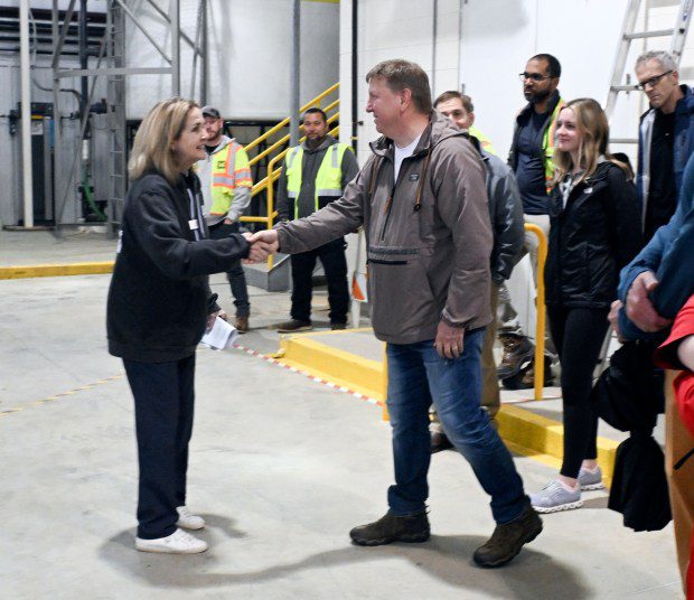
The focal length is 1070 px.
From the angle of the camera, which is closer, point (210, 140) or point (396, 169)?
point (396, 169)

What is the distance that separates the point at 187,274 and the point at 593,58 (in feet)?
14.1

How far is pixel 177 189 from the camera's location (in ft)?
13.7

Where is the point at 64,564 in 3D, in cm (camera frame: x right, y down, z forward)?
(-111, 104, 420)

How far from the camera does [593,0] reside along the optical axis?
24.0 feet

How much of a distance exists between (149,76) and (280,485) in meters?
11.5

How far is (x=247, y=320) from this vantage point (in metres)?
9.23

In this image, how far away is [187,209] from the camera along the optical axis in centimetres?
426

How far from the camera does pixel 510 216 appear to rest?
498cm

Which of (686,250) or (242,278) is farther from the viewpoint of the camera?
(242,278)

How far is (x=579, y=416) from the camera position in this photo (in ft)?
15.3

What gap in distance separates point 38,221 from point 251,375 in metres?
12.4

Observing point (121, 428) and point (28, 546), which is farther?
point (121, 428)

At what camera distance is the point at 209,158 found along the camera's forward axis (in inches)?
352

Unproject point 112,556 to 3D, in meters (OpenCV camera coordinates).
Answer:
(-0.94, 1.03, 4.29)

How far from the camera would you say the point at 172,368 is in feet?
13.7

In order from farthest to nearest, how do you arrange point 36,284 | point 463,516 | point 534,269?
point 36,284
point 534,269
point 463,516

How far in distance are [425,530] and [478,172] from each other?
4.89ft

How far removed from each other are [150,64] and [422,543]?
12.5m

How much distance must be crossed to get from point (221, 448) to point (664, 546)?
2.46 meters

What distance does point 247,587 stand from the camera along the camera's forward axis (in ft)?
13.1

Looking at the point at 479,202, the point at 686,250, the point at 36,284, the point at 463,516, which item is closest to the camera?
the point at 686,250

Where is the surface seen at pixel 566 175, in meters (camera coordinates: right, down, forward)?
(0.98, -0.56, 4.77)
